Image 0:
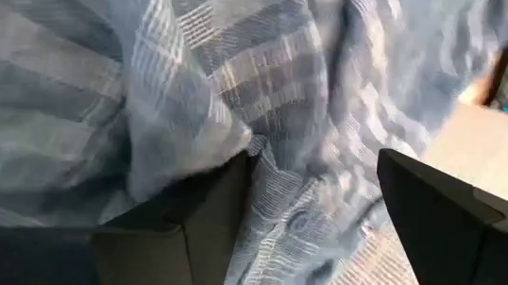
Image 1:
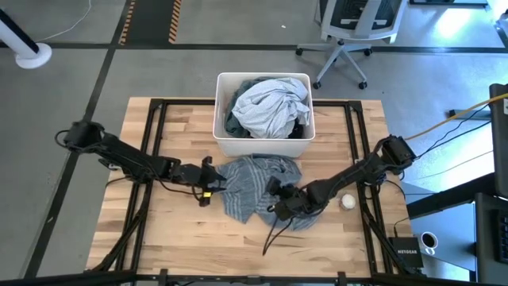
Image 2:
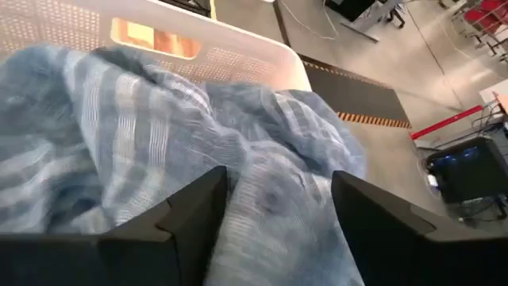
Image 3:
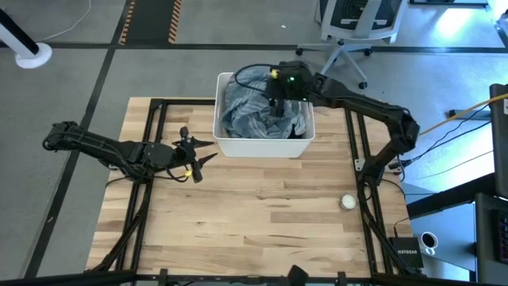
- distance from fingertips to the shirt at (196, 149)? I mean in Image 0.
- 4.7 centimetres.
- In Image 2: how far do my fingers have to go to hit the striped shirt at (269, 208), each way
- 0.3 centimetres to the left, 0.5 centimetres down, 0.7 centimetres back.
